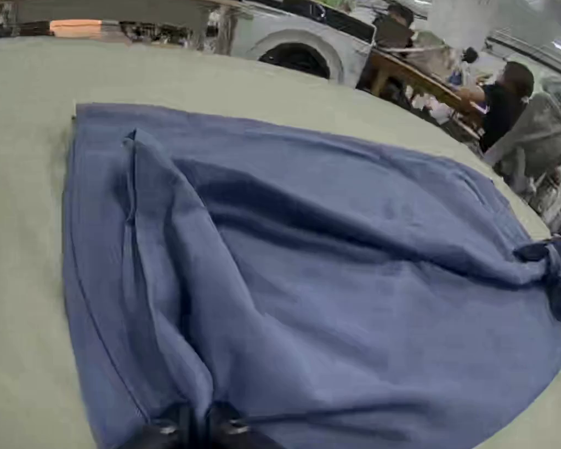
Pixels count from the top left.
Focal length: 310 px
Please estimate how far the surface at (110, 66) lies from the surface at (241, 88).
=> 8 inches
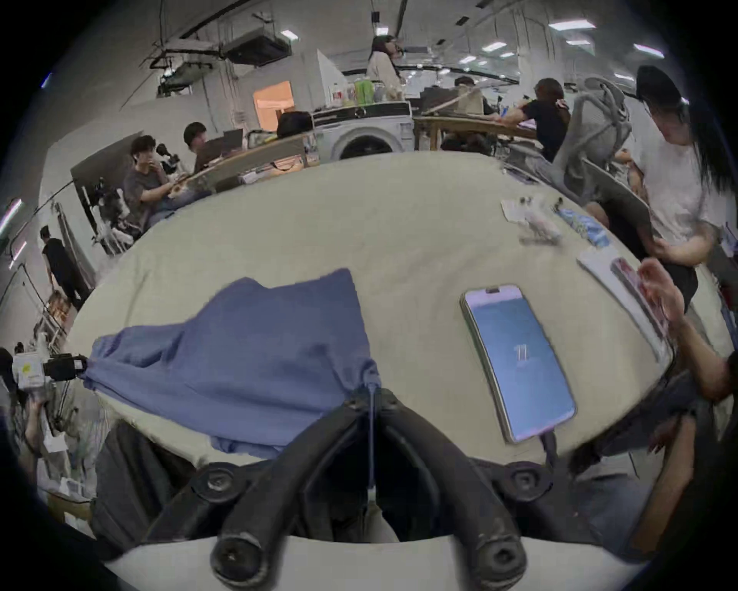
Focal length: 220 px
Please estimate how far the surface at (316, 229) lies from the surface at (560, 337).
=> 15 inches
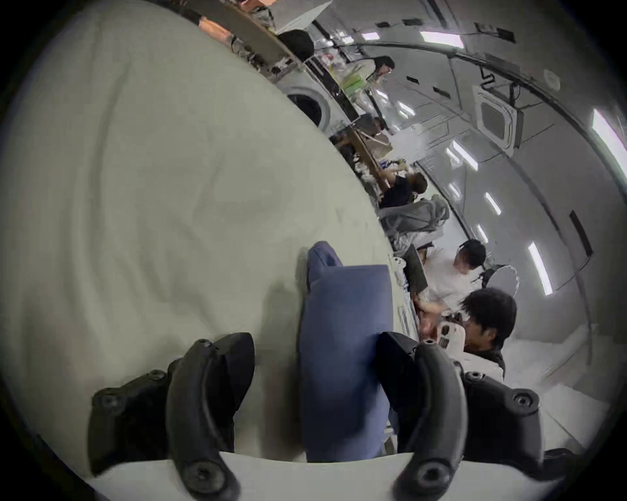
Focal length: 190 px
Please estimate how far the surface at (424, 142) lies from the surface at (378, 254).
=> 288 inches
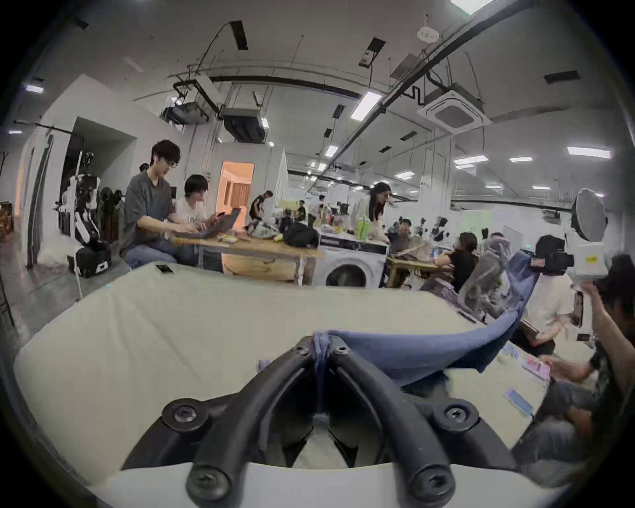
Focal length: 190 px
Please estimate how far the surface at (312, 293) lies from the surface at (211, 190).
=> 238 inches
